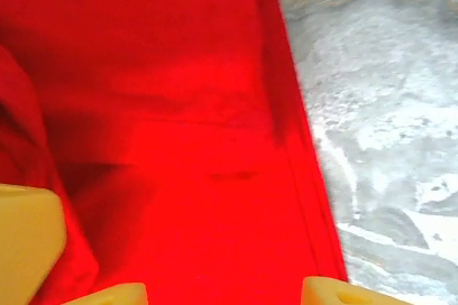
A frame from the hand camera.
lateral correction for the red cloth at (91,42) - Left
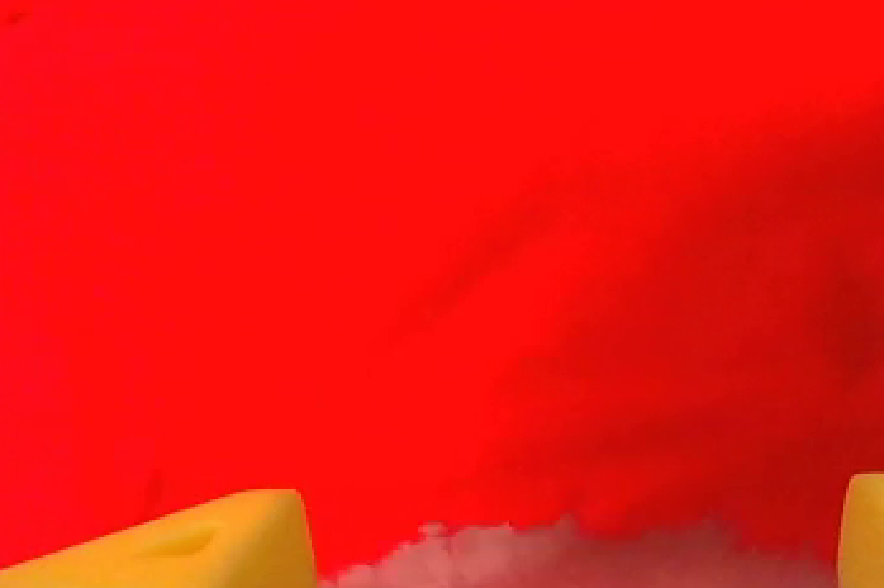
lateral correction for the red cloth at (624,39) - Right
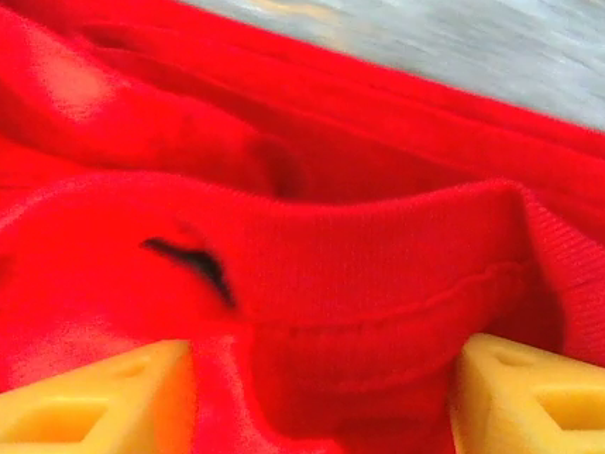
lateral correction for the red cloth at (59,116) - Left
